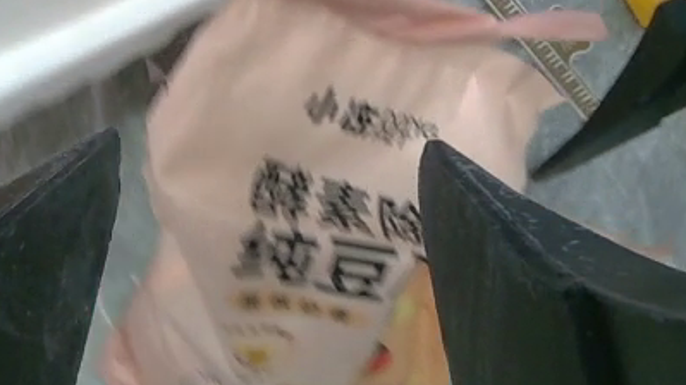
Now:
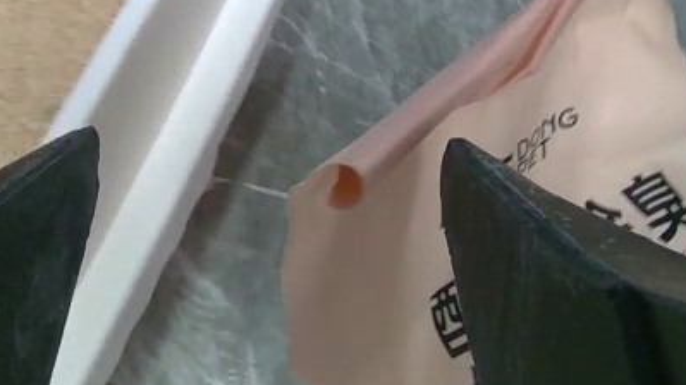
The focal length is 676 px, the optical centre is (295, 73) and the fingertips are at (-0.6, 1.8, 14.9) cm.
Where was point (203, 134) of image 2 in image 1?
[165, 10]
